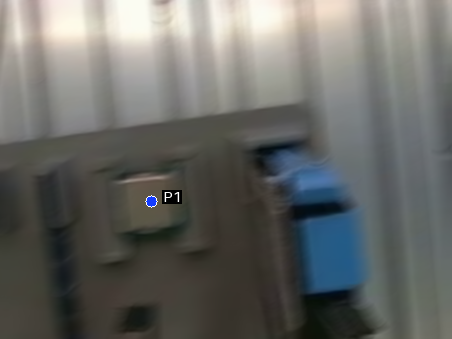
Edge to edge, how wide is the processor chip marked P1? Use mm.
33mm
